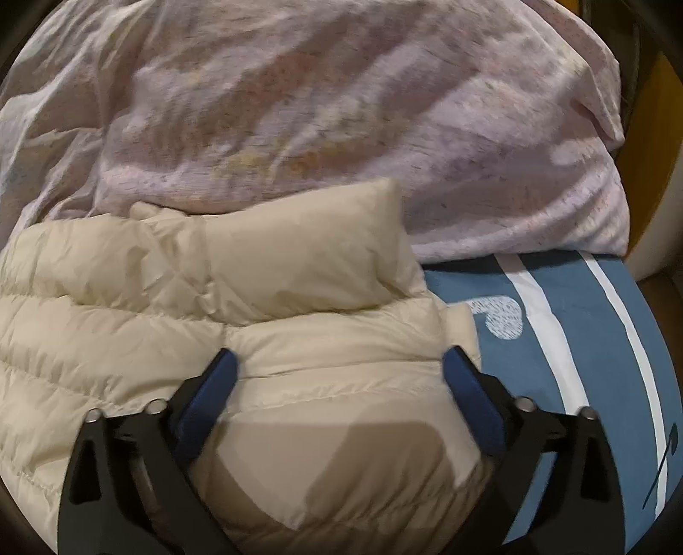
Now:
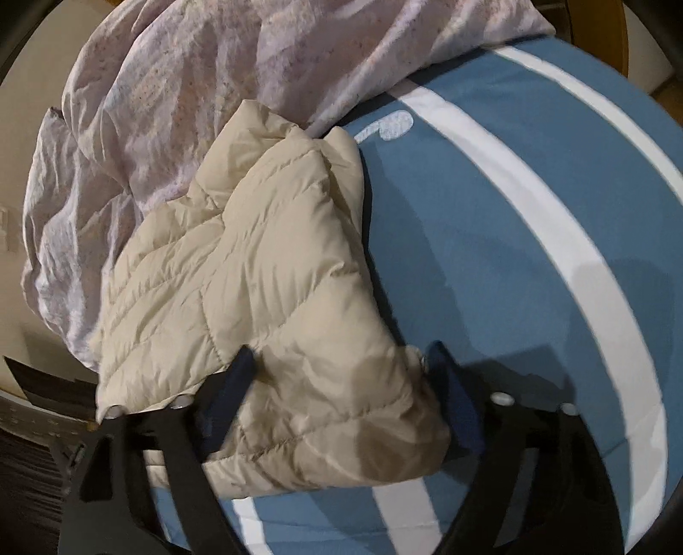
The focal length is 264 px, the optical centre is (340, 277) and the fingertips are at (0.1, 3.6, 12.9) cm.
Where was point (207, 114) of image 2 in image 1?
[293, 118]
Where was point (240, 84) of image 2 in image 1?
[381, 121]
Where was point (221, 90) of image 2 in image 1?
[347, 104]
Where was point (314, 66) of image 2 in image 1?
[474, 180]
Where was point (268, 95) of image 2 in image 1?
[400, 169]
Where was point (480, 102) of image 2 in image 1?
[575, 329]
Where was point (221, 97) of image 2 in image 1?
[338, 113]
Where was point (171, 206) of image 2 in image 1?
[143, 238]
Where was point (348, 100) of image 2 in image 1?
[473, 249]
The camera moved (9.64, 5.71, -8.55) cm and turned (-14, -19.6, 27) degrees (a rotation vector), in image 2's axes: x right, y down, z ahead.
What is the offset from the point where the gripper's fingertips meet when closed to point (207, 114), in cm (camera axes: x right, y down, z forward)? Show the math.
Same point in image 1: (293, 118)
Lens distortion: too large to triangulate
Estimated depth: about 18.8 cm
Right of the camera: about -12.5 cm
Down from the camera: about -15.3 cm
Offset = (right, down, depth) - fingertips = (-12.5, -15.3, 18.8) - (0.1, 3.6, 12.9) = (-12.6, -18.9, 5.9) cm
Would closing now pinch that exact spot? no
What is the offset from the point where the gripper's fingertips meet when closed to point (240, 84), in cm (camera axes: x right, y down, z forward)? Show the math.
Same point in image 1: (381, 121)
Lens distortion: too large to triangulate
Estimated depth: about 17.0 cm
Right of the camera: about -8.6 cm
Down from the camera: about -16.7 cm
Offset = (right, down, depth) - fingertips = (-8.6, -16.7, 17.0) - (0.1, 3.6, 12.9) = (-8.7, -20.3, 4.1) cm
Would closing now pinch that exact spot? no
